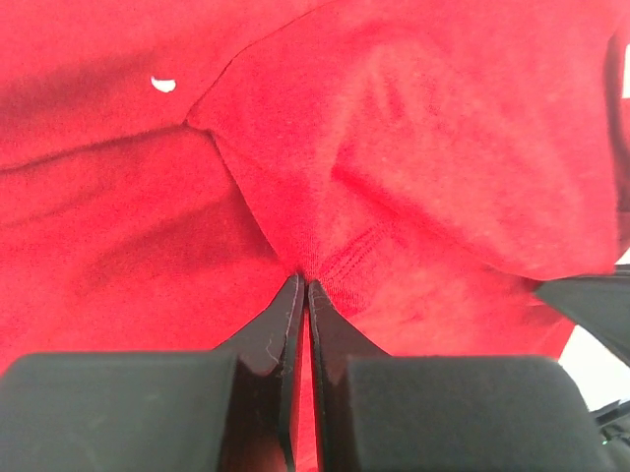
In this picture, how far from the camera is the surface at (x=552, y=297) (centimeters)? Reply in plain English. Seen from the camera, the surface at (x=552, y=297) lies at a depth of 18.2 centimeters.
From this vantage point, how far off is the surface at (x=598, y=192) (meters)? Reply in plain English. The surface at (x=598, y=192) lies at roughly 0.188 meters from the camera.
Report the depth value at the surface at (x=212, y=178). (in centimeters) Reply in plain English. The distance from the camera to the surface at (x=212, y=178) is 16.5 centimeters.
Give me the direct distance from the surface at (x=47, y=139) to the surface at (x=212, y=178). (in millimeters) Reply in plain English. The Euclidean distance from the surface at (x=47, y=139) to the surface at (x=212, y=178) measures 62 millimeters.
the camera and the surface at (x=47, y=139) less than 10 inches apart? yes
